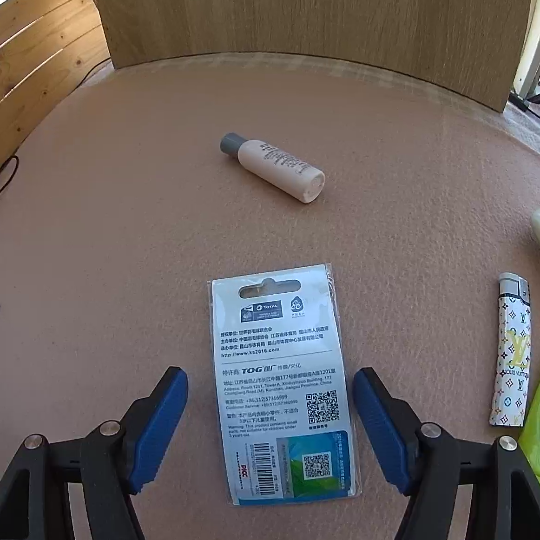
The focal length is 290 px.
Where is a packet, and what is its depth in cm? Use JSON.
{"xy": [283, 383], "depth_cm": 11.7}
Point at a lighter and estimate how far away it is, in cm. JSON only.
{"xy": [510, 351], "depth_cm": 10.2}
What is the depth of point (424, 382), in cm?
11.4
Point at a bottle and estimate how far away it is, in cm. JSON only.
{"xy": [274, 166], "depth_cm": 15.1}
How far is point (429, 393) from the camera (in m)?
0.11
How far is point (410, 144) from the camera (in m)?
0.17
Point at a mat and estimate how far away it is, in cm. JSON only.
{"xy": [406, 197], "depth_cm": 15.0}
